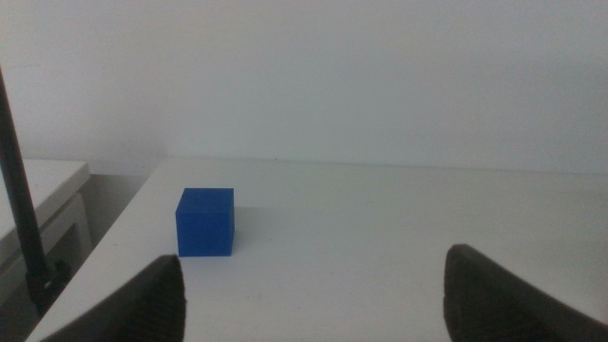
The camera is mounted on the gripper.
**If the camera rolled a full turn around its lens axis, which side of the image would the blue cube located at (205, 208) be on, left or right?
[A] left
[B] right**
[A] left

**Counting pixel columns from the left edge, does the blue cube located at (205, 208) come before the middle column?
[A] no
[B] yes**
[B] yes

